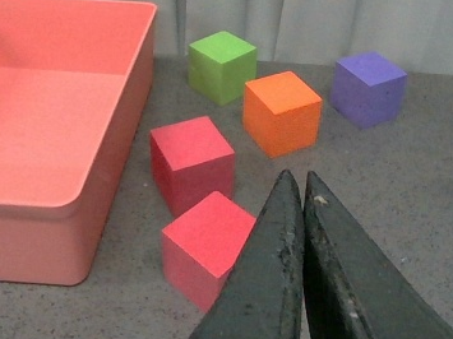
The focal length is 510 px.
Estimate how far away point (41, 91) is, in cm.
61.7
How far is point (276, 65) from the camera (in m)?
0.708
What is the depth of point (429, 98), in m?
0.660
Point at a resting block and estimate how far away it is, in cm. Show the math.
Position in the image: (203, 241)
Edge pixels: (176, 288), (227, 198)
Apparent size = sqrt((227 - 176)^2 + (288 - 198)^2) = 103 px
Physical size: about 7.9 cm
Depth = focal length * physical size / apparent size = 510 * 7.9 / 103 = 39.1 cm
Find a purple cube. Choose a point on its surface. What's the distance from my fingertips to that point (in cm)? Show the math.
Where the fingertips would meet: pixel (295, 189), depth: about 10.2 cm
Purple cube: pixel (368, 83), depth: about 56.3 cm
Forward = object depth - fingertip depth = 56.3 - 10.2 = 46.1 cm
Right of the fingertips: about 12.6 cm
Down from the fingertips: about -3.3 cm
Total distance = sqrt(forward^2 + right^2 + down^2) = sqrt(46.1^2 + 12.6^2 + (-3.3)^2) = 47.9 cm
